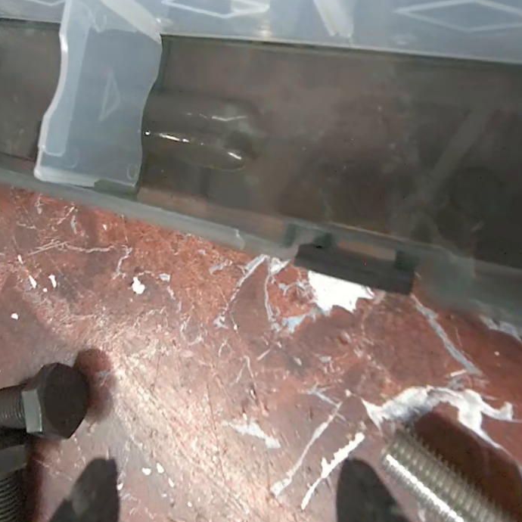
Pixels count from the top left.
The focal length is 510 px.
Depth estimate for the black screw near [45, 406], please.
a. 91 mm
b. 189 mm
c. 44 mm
b. 189 mm
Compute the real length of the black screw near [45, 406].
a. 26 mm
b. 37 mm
b. 37 mm
